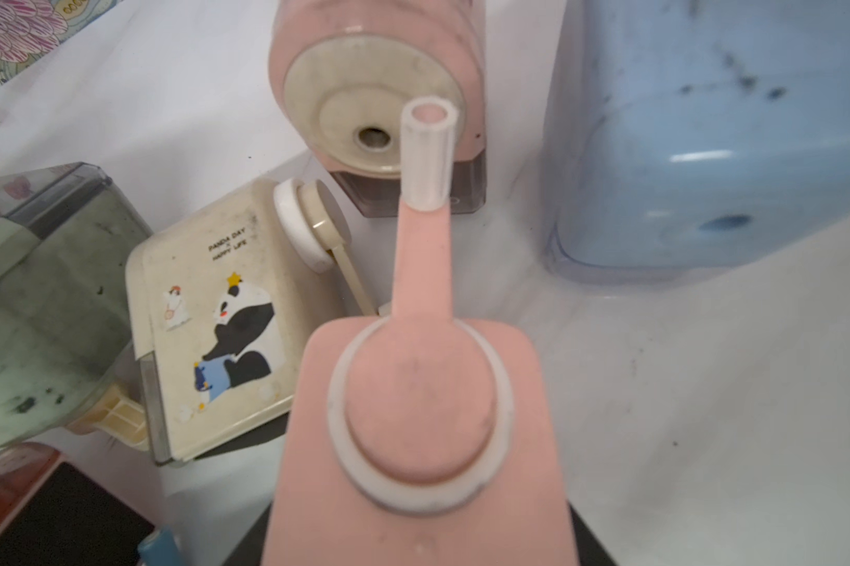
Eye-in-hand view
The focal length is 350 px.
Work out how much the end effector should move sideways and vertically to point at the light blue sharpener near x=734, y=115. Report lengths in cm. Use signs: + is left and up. (-5.1, +8.7)
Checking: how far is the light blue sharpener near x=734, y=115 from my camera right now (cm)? 5.5
